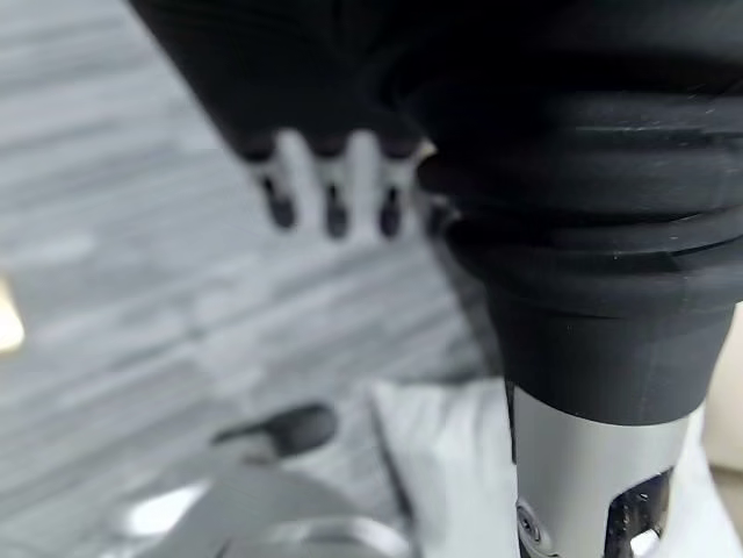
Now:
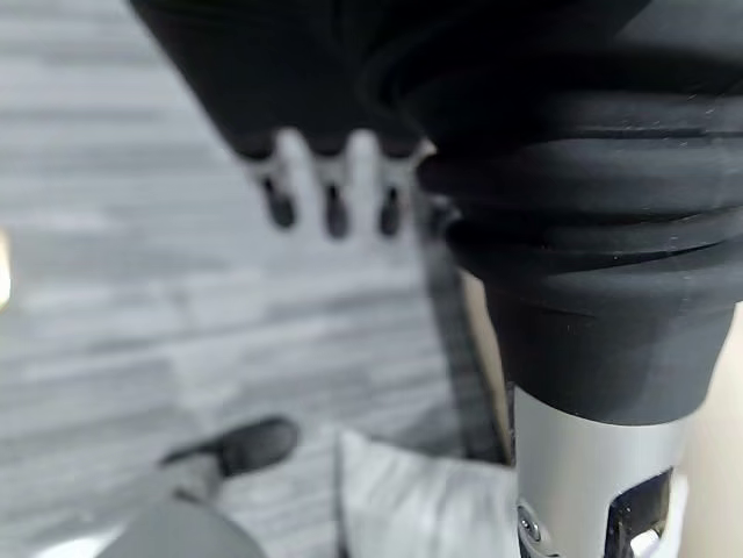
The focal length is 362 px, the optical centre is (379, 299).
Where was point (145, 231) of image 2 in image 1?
[132, 242]
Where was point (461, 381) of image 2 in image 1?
[474, 313]
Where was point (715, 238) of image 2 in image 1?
on the gripper
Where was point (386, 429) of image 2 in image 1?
[412, 372]
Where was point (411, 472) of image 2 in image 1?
[444, 402]
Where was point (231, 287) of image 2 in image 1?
[231, 276]
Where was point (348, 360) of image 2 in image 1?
[361, 319]
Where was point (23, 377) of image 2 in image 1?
[60, 407]
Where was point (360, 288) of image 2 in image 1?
[354, 248]
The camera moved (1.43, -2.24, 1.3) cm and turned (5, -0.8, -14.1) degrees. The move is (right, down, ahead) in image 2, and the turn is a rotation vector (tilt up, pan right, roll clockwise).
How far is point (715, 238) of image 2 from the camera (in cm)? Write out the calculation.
Match in image 1: it moves with the camera, so can't triangulate
Depth by eye: about 6.3 cm
